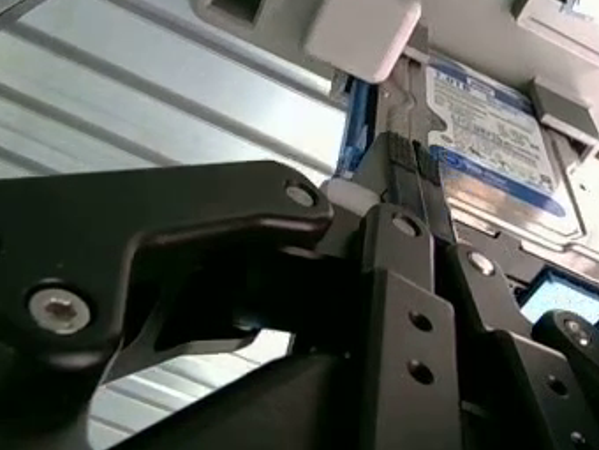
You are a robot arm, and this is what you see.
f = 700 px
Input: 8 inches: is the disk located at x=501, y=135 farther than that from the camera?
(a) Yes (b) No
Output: a
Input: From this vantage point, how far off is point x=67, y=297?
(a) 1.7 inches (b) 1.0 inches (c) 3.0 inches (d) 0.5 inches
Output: c
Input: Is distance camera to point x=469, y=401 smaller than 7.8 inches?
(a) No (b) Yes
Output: b
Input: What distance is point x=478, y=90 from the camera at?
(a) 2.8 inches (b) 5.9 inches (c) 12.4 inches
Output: c
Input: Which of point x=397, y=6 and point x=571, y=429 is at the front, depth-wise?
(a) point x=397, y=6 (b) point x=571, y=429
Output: b
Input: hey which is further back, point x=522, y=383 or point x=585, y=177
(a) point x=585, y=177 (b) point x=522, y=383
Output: a
